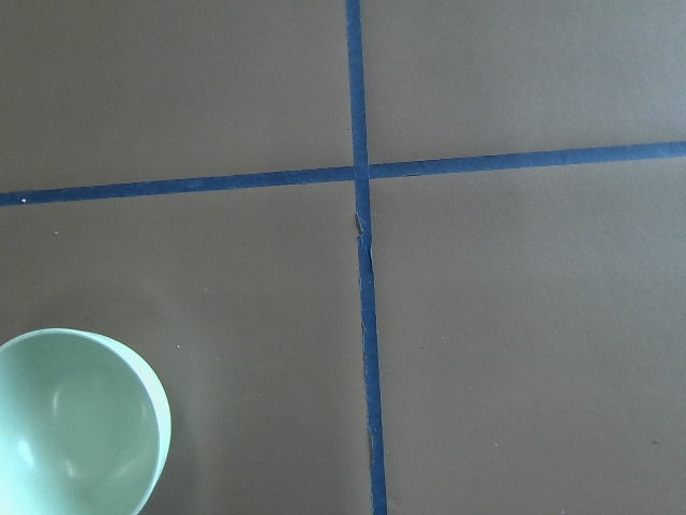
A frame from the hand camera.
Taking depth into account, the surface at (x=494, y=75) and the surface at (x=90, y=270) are 0.321 m apart.
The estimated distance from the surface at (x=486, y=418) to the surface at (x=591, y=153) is 0.194 m.
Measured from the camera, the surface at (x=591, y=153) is 0.334 m away.
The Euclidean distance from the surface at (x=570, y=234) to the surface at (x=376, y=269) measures 0.133 m.
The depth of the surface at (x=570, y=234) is 0.335 m.
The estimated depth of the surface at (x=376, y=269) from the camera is 0.346 m.
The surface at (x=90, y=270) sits 0.365 m from the camera.
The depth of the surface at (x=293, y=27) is 0.353 m.
